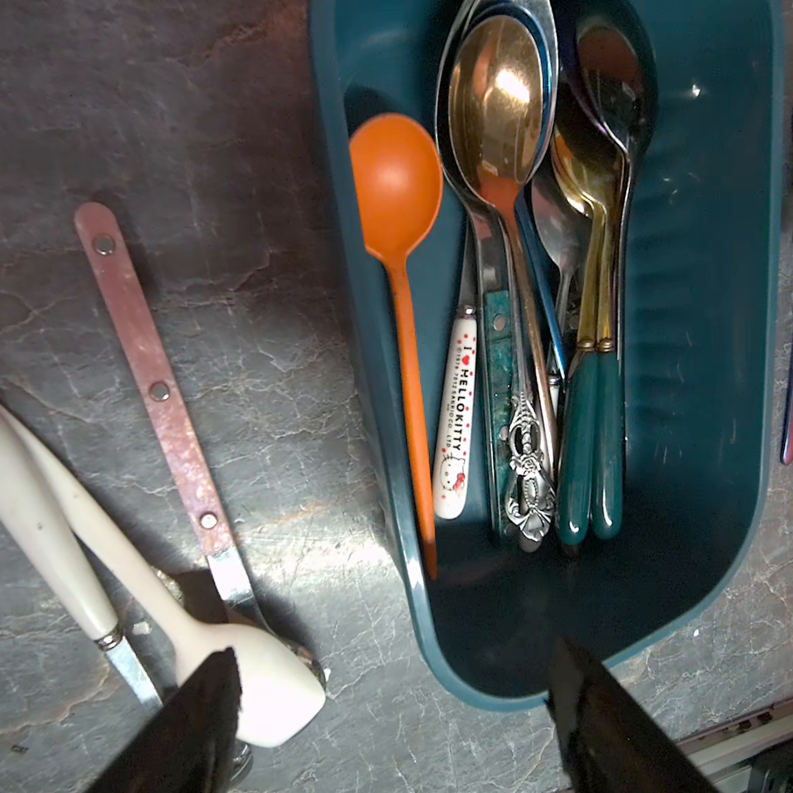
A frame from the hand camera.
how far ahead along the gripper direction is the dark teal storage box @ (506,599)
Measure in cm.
8.8 cm
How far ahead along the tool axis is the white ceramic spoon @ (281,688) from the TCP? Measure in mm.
50 mm
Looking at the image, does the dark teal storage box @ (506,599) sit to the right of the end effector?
Yes
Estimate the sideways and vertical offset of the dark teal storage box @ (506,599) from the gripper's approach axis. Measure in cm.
Right: 4.9 cm, down: 7.8 cm
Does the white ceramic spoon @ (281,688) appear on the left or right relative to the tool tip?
Left
